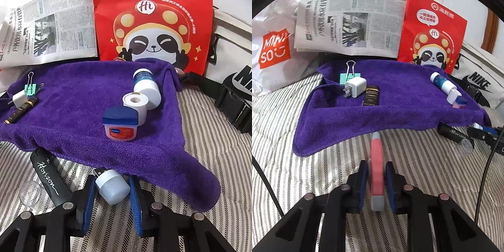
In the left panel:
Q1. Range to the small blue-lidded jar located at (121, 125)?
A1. 135 millimeters

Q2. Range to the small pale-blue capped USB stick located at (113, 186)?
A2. 104 millimeters

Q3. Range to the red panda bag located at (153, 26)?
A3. 181 millimeters

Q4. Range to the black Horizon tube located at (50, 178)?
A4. 121 millimeters

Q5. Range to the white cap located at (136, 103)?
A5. 148 millimeters

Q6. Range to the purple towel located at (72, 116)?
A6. 191 millimeters

